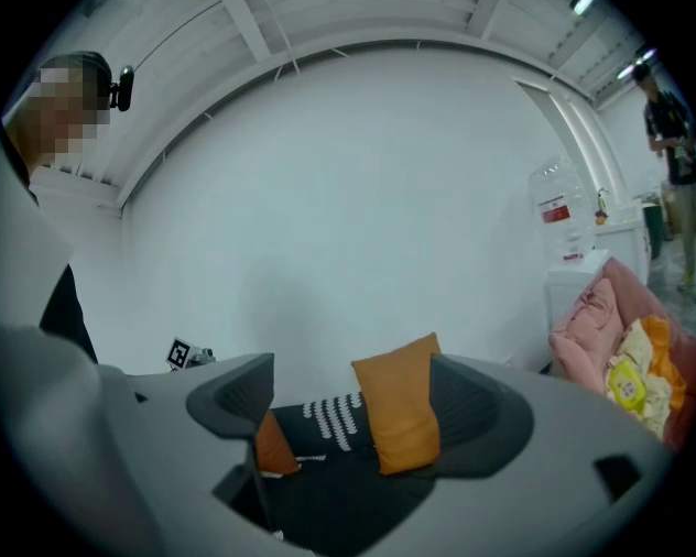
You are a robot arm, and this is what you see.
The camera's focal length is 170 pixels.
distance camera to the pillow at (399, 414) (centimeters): 52.0
